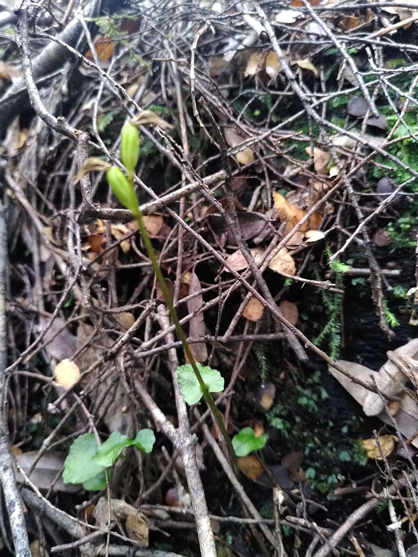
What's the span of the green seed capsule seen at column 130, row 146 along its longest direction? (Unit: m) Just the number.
0.011
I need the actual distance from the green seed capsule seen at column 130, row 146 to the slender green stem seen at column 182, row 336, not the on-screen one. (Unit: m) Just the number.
0.056
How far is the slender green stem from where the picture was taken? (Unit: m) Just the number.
0.118
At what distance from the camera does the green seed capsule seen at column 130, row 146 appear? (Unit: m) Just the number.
0.091
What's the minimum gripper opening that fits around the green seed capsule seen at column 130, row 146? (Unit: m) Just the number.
0.004
